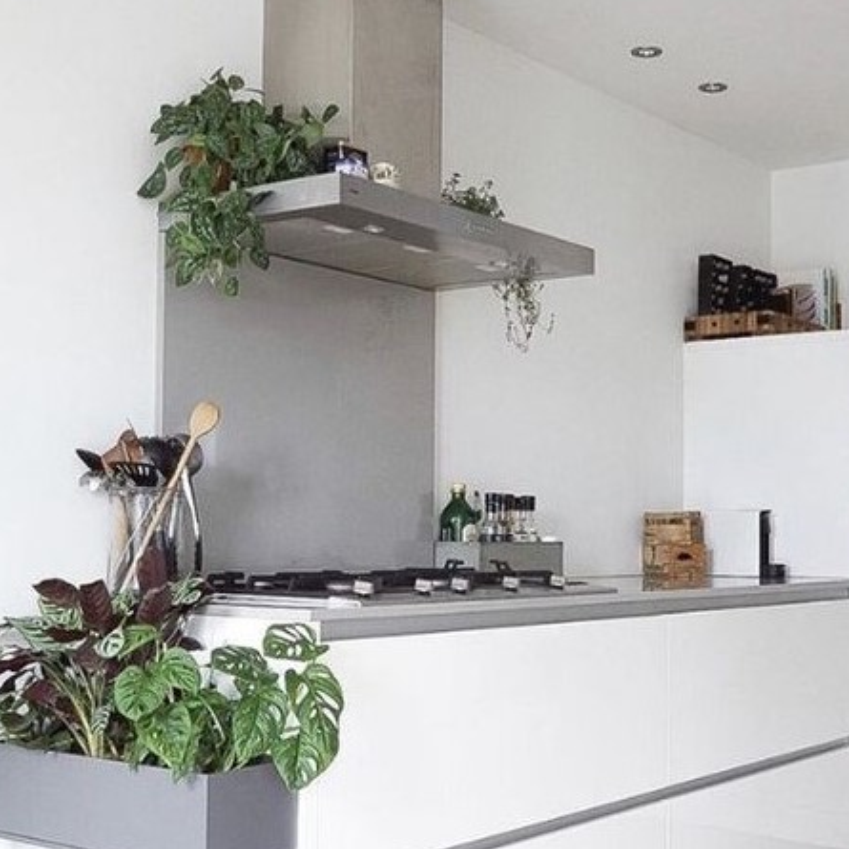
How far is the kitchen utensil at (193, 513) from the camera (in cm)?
284.3
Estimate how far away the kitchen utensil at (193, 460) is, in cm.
285.3
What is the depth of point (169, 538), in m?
2.764
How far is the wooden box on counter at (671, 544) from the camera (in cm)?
446.9
